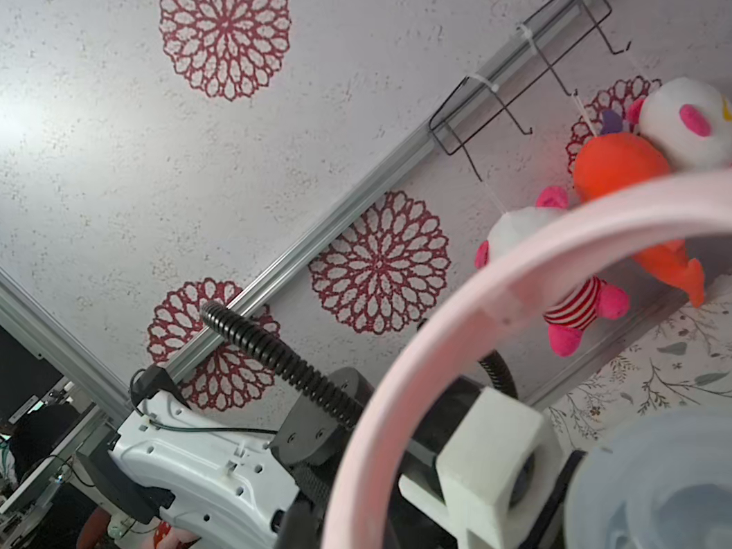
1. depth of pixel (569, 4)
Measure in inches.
Pixel (569, 4) sits about 22.7 in away.
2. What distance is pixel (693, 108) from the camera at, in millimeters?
534 mm or so.
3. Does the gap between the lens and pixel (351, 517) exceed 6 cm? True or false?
True.
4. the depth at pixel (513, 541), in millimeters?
133 mm from the camera.
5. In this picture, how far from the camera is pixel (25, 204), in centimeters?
Roughly 61.9 cm from the viewpoint.
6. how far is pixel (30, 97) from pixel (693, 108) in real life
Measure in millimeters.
Approximately 804 mm.
